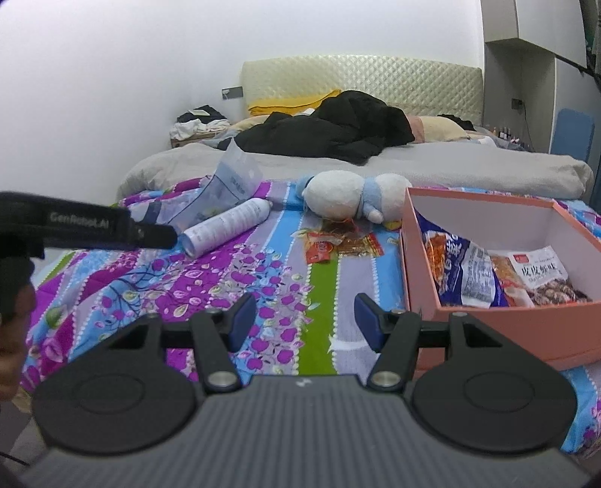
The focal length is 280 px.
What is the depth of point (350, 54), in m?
1.705
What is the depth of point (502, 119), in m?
1.677
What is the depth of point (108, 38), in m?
0.917
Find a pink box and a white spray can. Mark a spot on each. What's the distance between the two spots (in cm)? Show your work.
Pink box: at (507, 323), depth ≈ 19.2 cm
White spray can: at (226, 227), depth ≈ 53.7 cm
Offset in the image plane ≈ 34.9 cm
Depth offset = 53.7 - 19.2 = 34.5 cm
Total distance = sqrt(offset in the image plane^2 + depth offset^2) = sqrt(34.9^2 + 34.5^2) = 49.1 cm
